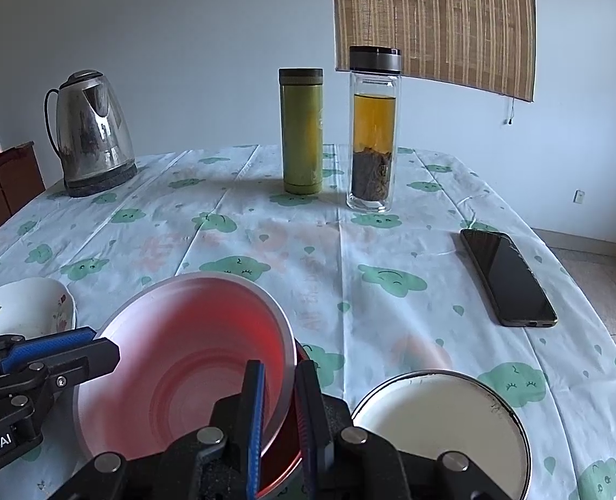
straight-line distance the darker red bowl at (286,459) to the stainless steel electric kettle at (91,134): 64.5 centimeters
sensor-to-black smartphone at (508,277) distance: 31.6 centimeters
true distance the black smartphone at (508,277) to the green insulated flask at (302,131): 32.2 centimeters
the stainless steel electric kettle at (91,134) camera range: 51.2 centimeters
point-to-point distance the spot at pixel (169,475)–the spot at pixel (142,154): 212.0 centimeters
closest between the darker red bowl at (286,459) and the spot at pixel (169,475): The spot at pixel (169,475)
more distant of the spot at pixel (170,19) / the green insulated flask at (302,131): The spot at pixel (170,19)
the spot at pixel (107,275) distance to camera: 32.1 centimeters
